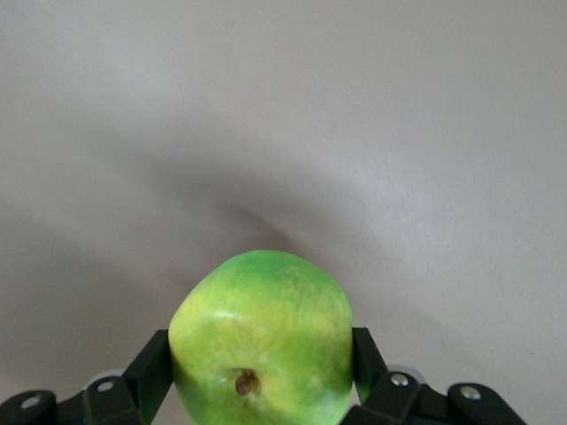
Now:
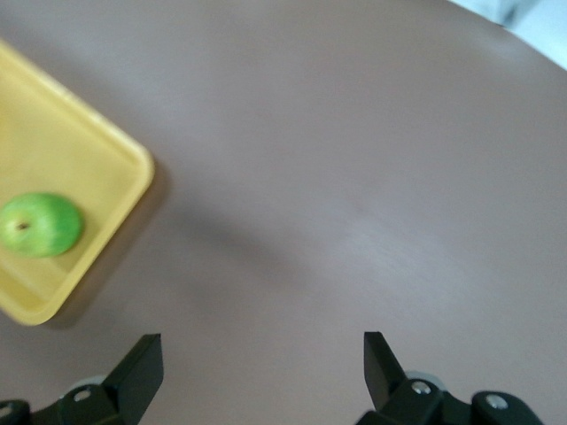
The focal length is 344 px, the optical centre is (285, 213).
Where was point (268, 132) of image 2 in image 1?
out of view
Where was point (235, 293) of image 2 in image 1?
[33, 223]
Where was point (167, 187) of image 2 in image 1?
out of view
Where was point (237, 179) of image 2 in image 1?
[15, 54]
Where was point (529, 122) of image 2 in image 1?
out of view
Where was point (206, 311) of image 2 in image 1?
out of view
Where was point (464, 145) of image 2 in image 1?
out of view
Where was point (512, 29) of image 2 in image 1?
out of view
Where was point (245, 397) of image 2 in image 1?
[64, 367]
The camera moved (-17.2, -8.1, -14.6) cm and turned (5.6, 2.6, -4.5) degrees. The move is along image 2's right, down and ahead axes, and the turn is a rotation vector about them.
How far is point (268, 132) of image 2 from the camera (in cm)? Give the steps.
In image 1: out of view, so can't triangulate
Estimated depth ≈ 43.7 cm
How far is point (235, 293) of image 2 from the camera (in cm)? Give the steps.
In image 1: (33, 223)
Lens distortion: small
Without the rotation = (33, 223) rotated by (-5.6, -2.6, 4.5) degrees = (5, 236)
Shift in x = 5 - 235 = -230 px
Pixels from centre = 5 - 285 = -280 px
Depth = (focal length · move right - pixels from centre · move ahead) / shift = (344 · (-17.2) - (-280) · (-14.6)) / (-230) = (-5916.8 - 4088) / (-230) = -10004.8 / (-230) = 43.5 cm
